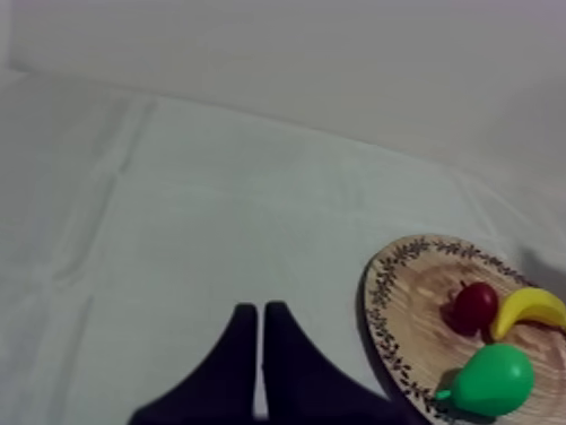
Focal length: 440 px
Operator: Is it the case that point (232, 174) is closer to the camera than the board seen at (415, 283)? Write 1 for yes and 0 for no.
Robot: 0
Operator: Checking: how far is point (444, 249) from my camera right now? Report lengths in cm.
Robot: I'd estimate 52 centimetres.
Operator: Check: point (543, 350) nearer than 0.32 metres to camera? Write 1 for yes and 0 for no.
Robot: 0
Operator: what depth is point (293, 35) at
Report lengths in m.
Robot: Roughly 0.63 metres from the viewpoint.
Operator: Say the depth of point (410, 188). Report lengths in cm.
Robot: Approximately 64 centimetres.
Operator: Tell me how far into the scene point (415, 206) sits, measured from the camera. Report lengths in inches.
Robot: Around 24 inches.
